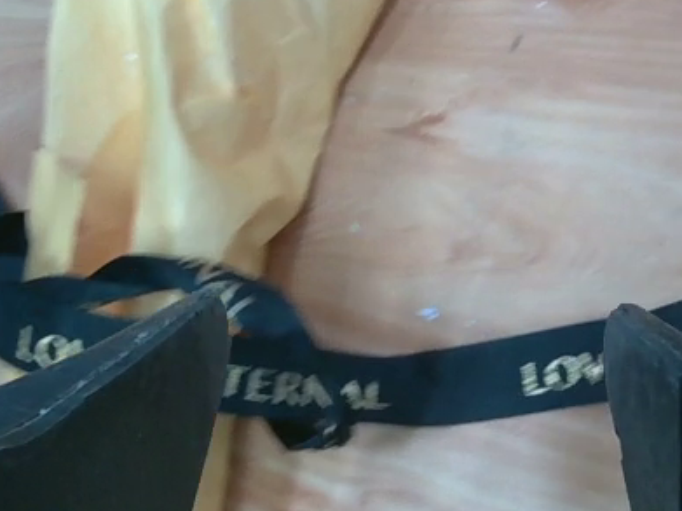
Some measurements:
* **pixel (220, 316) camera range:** 0.151 meters
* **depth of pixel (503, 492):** 0.222 meters
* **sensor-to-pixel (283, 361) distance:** 0.233 meters
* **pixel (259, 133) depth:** 0.271 meters
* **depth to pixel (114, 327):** 0.230 meters
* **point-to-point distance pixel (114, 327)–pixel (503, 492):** 0.125 meters
